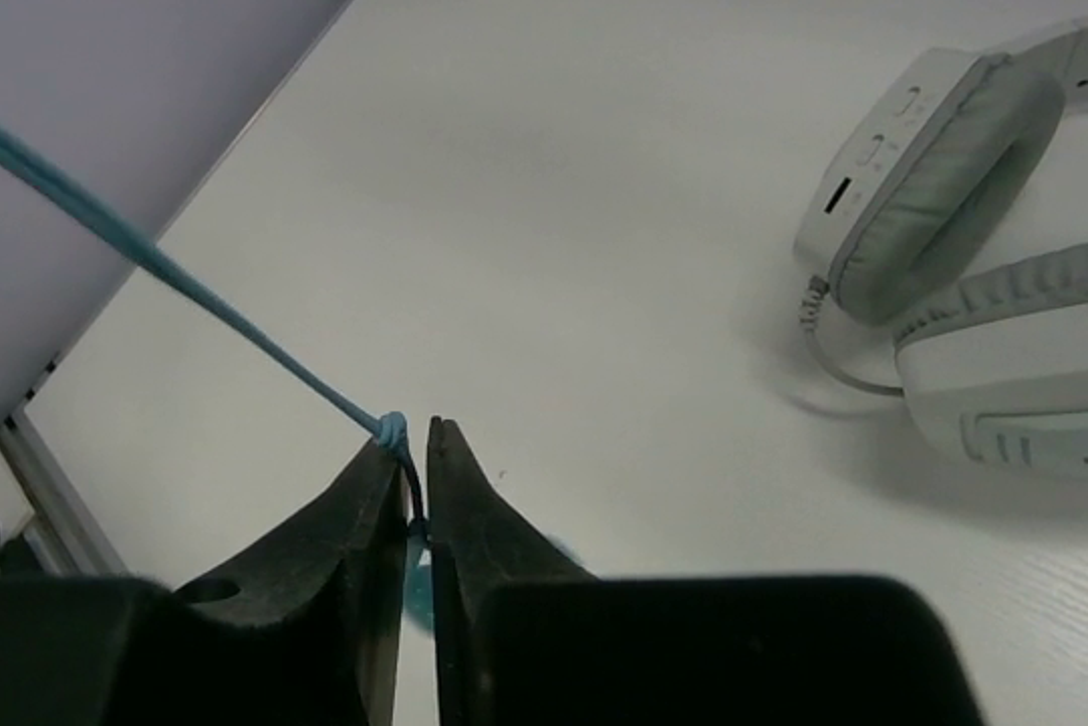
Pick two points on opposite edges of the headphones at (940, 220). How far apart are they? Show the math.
Real size: about 14.6 cm
Endpoints: (940, 49), (940, 448)
Apparent size = 448 - 49 = 399 px
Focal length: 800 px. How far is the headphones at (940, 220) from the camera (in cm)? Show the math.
Depth = focal length * real size / apparent size = 800 * 14.6 / 399 = 29.3 cm
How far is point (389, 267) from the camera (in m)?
0.522
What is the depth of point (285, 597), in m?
0.072
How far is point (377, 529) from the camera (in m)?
0.095
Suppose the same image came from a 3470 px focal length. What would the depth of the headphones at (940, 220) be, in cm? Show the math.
Depth = focal length * real size / apparent size = 3470 * 14.6 / 399 = 127.0 cm
